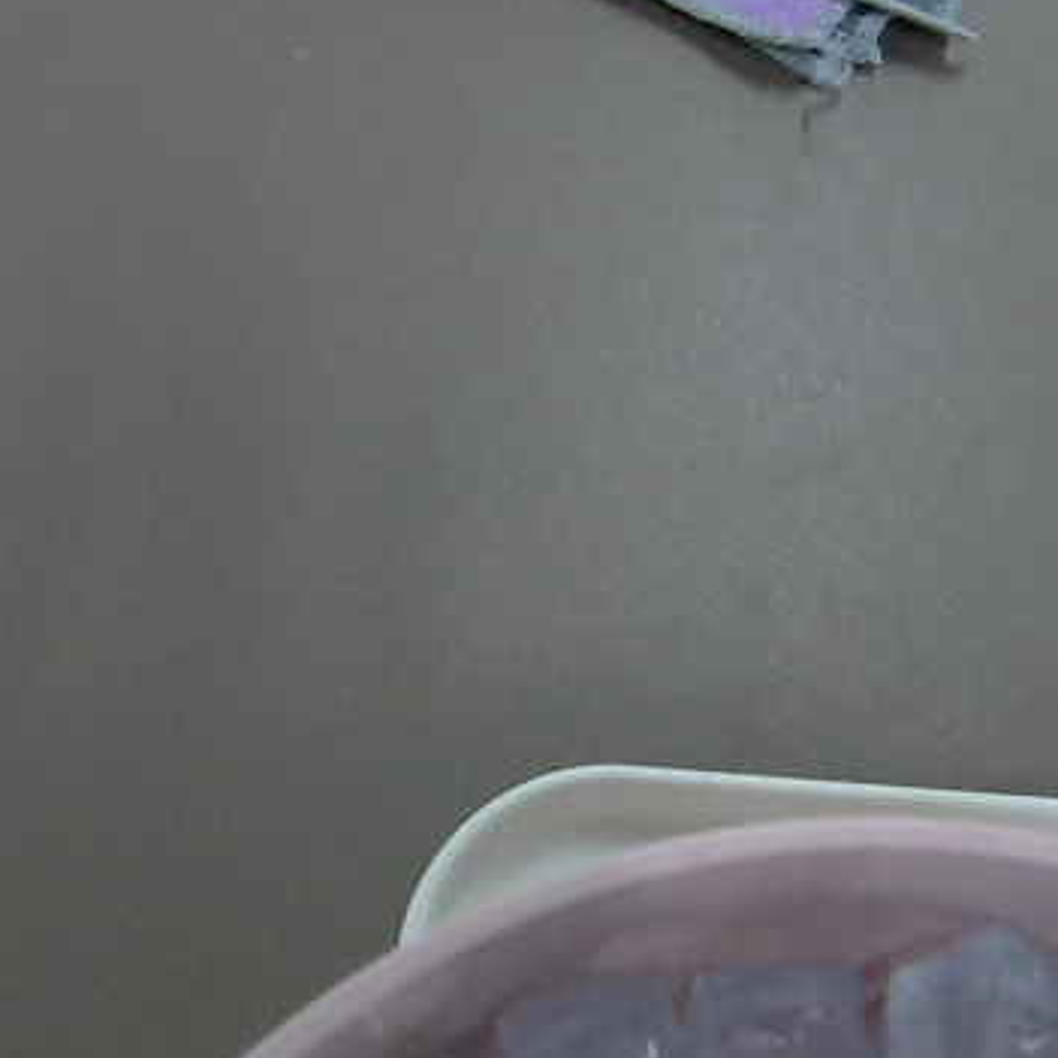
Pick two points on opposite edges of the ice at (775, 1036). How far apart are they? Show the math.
Real size ≈ 2.1 cm
Edges: (694, 1036), (866, 1036)
Apparent size = 866 - 694 = 172 px
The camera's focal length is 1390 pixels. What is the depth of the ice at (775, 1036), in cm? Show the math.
Depth = focal length * real size / apparent size = 1390 * 2.1 / 172 = 17.0 cm
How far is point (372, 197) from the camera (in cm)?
30.3
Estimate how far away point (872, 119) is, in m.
0.322
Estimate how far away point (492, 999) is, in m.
0.176
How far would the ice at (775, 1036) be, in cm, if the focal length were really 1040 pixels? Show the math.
Depth = focal length * real size / apparent size = 1040 * 2.1 / 172 = 12.7 cm
